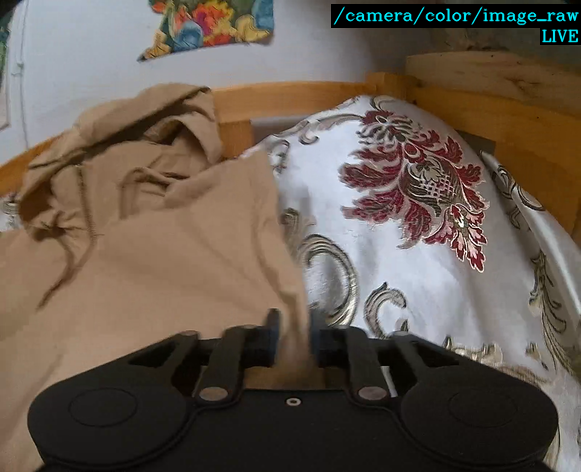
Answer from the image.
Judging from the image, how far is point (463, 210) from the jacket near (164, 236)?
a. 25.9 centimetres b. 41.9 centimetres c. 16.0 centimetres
a.
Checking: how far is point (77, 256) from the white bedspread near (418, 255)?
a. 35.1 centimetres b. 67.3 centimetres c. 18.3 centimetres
a.
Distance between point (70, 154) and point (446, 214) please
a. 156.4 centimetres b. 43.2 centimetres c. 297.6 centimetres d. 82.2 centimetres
b.
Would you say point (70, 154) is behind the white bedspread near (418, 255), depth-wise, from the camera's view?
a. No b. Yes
b.
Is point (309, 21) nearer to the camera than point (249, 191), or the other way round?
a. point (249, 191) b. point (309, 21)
a.
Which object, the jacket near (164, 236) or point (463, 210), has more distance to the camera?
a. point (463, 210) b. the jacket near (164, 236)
b.
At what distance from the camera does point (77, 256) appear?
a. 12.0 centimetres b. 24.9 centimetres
b.
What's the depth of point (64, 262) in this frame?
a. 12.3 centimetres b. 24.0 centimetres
b.
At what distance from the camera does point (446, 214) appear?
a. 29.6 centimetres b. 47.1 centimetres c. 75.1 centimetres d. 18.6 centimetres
d.
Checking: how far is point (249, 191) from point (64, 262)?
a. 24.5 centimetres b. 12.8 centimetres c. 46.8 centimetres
a.
